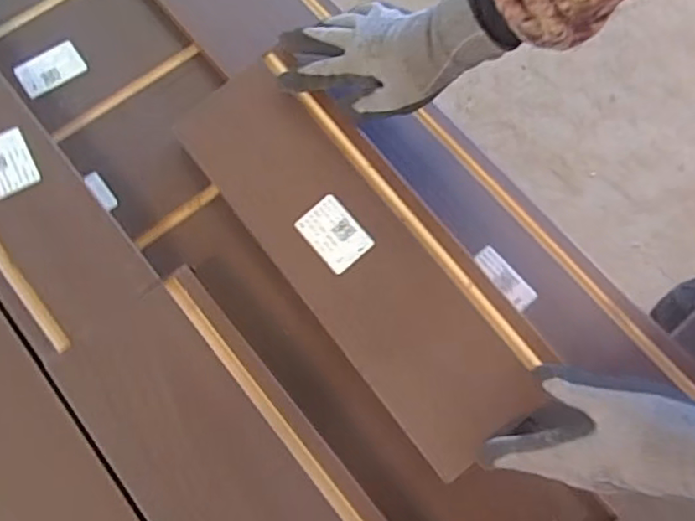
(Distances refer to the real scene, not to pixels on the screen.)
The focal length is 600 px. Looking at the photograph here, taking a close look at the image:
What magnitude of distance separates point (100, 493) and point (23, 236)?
251 millimetres

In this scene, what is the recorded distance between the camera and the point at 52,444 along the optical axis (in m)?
0.60

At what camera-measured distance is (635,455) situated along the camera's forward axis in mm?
344

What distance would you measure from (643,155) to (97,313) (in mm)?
1036

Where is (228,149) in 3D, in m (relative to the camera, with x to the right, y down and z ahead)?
(-0.108, -0.101, 0.553)

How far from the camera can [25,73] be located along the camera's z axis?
61.1 centimetres

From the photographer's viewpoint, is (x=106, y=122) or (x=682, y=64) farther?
(x=682, y=64)

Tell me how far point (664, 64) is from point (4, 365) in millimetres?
1271

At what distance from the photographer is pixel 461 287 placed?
487mm

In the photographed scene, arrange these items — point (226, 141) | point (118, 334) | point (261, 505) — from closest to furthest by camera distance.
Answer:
point (261, 505)
point (118, 334)
point (226, 141)

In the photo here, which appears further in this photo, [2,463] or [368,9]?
[2,463]

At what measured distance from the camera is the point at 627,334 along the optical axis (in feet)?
1.62

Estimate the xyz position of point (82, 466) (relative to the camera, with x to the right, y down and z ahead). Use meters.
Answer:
(-0.256, 0.199, 0.597)

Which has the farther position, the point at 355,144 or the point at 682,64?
the point at 682,64

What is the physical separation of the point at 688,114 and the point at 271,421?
1.17 metres

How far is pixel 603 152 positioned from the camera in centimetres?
115.0

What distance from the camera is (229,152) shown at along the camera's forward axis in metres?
0.55

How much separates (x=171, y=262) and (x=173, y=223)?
0.127ft

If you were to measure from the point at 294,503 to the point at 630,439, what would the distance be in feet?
0.80

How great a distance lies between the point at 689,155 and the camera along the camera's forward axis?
44.36 inches

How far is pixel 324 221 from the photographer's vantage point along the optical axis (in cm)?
51.3

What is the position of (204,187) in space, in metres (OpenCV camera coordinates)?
(-0.131, -0.067, 0.558)

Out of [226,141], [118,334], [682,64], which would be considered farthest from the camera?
[682,64]
